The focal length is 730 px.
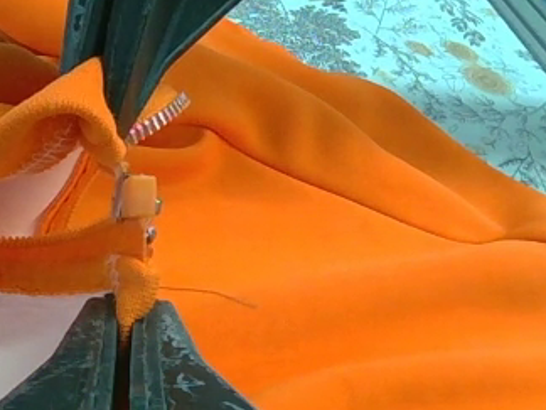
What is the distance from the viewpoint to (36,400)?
86mm

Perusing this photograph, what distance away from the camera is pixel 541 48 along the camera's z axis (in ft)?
2.166

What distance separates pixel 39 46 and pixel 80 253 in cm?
28.4

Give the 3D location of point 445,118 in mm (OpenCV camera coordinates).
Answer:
(114, -58, 524)

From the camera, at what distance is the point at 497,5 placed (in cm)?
71.2

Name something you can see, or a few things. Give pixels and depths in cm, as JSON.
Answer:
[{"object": "metal zipper slider", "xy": [139, 198], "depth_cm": 13.9}]

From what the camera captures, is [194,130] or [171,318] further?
[194,130]

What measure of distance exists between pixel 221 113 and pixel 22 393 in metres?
0.303

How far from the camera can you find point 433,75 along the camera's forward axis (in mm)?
569

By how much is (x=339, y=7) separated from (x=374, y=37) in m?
0.048

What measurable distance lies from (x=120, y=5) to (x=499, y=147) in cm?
40.8

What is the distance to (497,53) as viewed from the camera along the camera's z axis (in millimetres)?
629

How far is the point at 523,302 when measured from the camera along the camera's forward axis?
0.363m

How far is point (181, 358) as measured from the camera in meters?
0.104

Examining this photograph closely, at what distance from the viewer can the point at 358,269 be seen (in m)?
0.349

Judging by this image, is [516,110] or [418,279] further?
[516,110]

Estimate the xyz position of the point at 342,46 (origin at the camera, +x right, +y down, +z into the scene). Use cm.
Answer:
(4.9, -11.9, 56.4)

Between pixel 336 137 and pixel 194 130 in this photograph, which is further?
pixel 336 137
